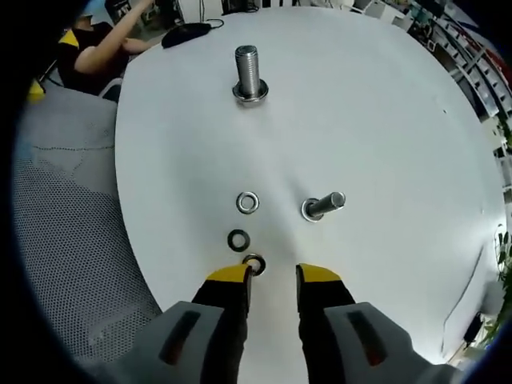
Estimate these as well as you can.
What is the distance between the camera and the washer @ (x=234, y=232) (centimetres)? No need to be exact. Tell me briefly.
Its depth is about 14 cm.
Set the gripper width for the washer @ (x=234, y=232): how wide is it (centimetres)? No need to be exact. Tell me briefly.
My estimate is 2 cm.
